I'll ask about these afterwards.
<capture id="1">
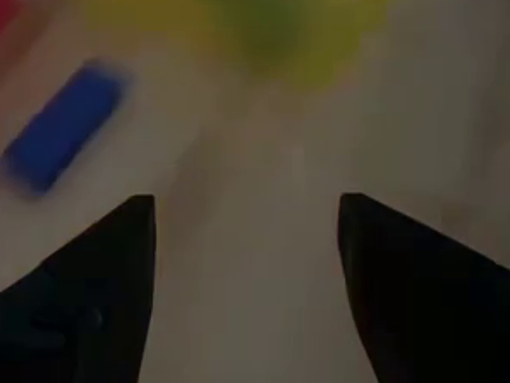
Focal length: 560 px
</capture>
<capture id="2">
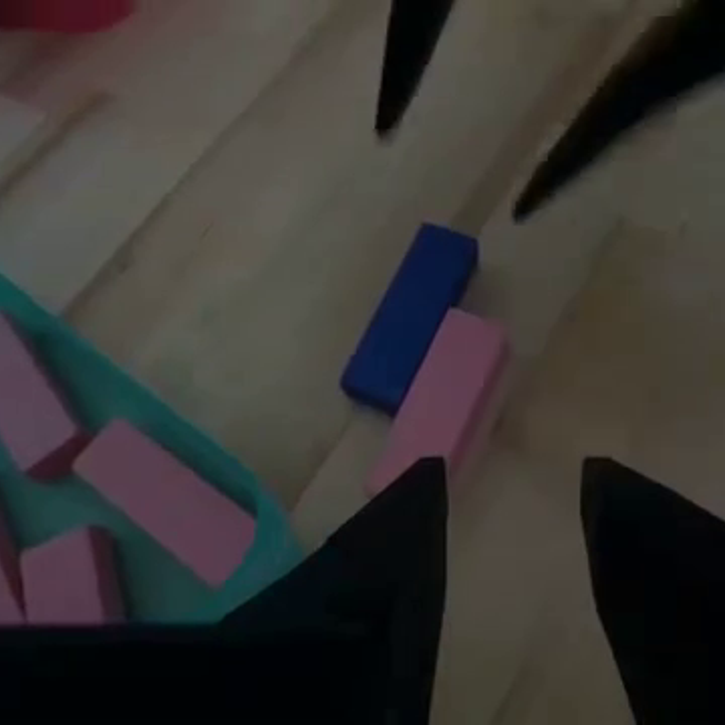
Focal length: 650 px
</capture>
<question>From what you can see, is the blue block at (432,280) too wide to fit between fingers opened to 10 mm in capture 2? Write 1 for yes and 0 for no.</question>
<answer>1</answer>
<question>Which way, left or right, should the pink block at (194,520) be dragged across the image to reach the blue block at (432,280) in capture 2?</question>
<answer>Right</answer>
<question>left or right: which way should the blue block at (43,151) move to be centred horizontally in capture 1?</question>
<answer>Right</answer>
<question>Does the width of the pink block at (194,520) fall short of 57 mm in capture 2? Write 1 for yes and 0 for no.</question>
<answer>1</answer>
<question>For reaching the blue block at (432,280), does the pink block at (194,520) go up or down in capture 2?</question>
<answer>Up</answer>
